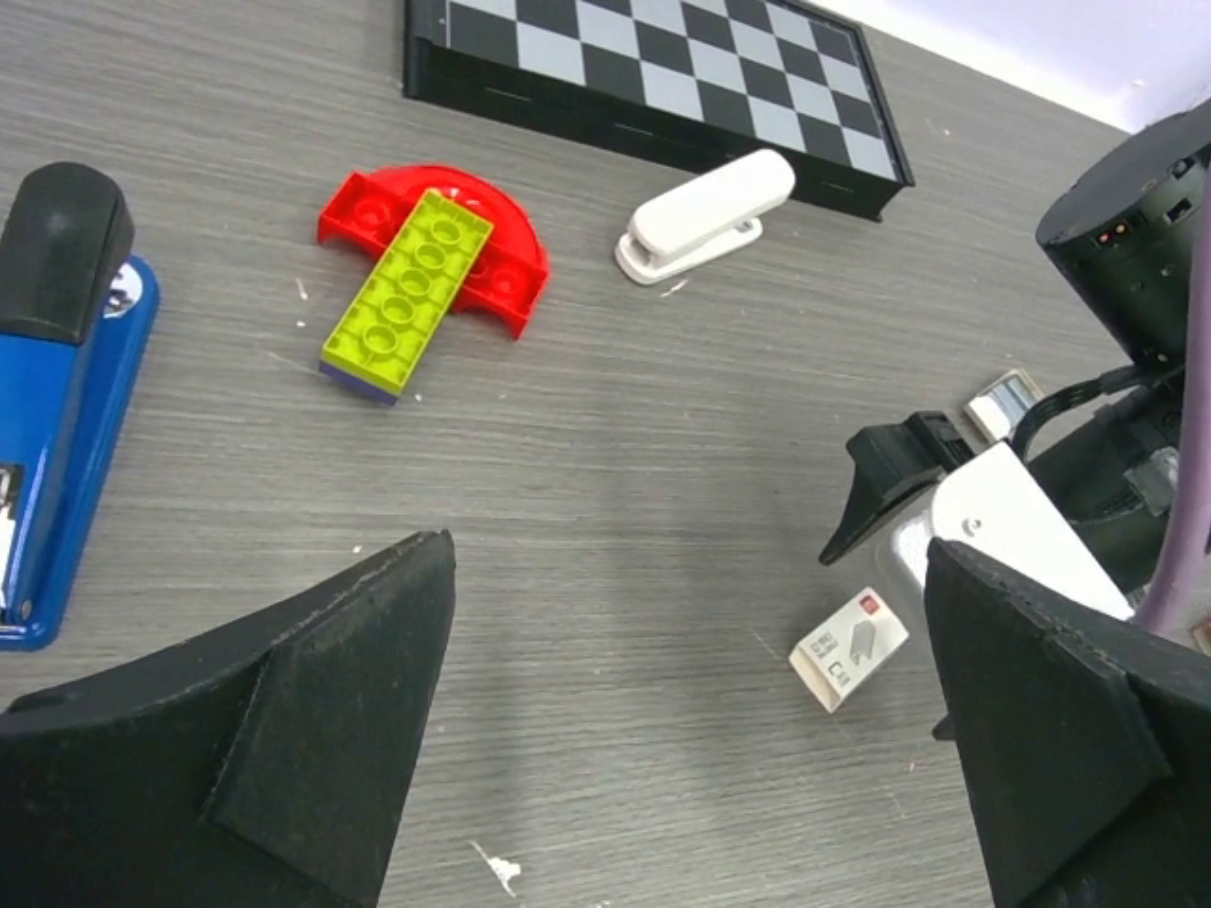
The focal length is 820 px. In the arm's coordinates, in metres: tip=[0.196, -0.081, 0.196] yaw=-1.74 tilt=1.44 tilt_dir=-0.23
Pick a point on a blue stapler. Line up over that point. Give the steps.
Blue stapler: at (33, 417)
Going straight down, the gripper lands at: (455, 755)
Error right in the picture ≈ -0.145 m
Error up in the picture ≈ 0.073 m
Picture right, in the arm's axes = (cos(yaw), sin(yaw)) = (cos(-1.74), sin(-1.74)) = (-0.168, -0.986)
Picture up, in the arm's axes = (-sin(yaw), cos(yaw)) = (0.986, -0.168)
Move = error right × picture right + error up × picture up = -0.145 × (-0.168, -0.986) + 0.073 × (0.986, -0.168) = (0.096, 0.131) m
Target = tip + move = (0.196, -0.081) + (0.096, 0.131) = (0.292, 0.050) m
Length of the move = √(0.096² + 0.131²) = 0.162 m
Lined up to begin with (within 0.02 m)? 0.162 ≥ 0.02, so no
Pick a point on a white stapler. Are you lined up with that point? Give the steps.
White stapler: at (704, 214)
Going straight down, the gripper lands at: (455, 755)
Error right in the picture ≈ 0.074 m
Error up in the picture ≈ 0.264 m
Picture right, in the arm's axes = (cos(yaw), sin(yaw)) = (cos(-1.74), sin(-1.74)) = (-0.168, -0.986)
Picture up, in the arm's axes = (-sin(yaw), cos(yaw)) = (0.986, -0.168)
Move = error right × picture right + error up × picture up = 0.074 × (-0.168, -0.986) + 0.264 × (0.986, -0.168) = (0.248, -0.117) m
Target = tip + move = (0.196, -0.081) + (0.248, -0.117) = (0.444, -0.198) m
Length of the move = √(0.248² + (-0.117)²) = 0.274 m
Lined up (within 0.02 m)? 0.274 ≥ 0.02, so no
